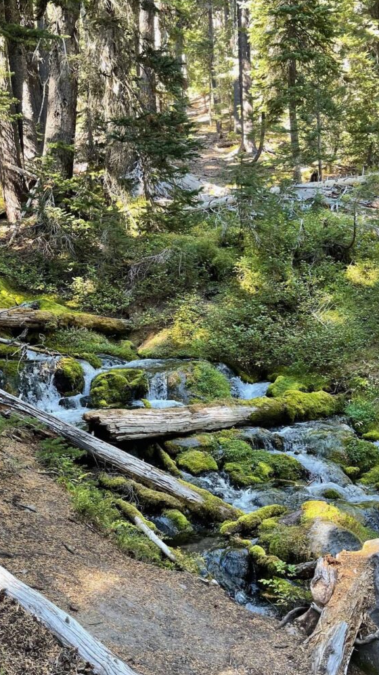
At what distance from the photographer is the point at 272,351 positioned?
12.6 metres

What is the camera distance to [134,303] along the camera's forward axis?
1447 cm

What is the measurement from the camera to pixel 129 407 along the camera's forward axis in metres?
10.0

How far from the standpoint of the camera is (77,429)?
25.8ft

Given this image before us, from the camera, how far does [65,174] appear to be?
1581 cm

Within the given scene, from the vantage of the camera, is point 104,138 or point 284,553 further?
point 104,138

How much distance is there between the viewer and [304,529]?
6.57 m

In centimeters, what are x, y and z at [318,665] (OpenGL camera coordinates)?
(103, -261, -427)

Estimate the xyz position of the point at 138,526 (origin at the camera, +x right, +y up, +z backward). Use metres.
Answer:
(-0.61, -2.25, -6.41)

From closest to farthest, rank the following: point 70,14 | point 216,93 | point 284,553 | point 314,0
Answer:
point 284,553, point 70,14, point 314,0, point 216,93

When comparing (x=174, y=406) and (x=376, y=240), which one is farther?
(x=376, y=240)

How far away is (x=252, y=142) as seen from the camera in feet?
86.5

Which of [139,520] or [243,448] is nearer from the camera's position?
[139,520]

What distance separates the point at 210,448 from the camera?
922 centimetres

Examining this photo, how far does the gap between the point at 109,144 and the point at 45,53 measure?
5.87 meters

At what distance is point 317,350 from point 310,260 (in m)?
4.25

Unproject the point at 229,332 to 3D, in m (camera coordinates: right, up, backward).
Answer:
(0.95, 0.11, -12.92)

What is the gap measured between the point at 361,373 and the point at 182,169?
266 inches

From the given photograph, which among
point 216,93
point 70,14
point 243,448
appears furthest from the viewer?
point 216,93

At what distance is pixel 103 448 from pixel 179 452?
1792 mm

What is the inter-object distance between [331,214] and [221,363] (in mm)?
7350

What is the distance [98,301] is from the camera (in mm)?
14204

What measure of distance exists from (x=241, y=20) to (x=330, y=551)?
83.8 ft
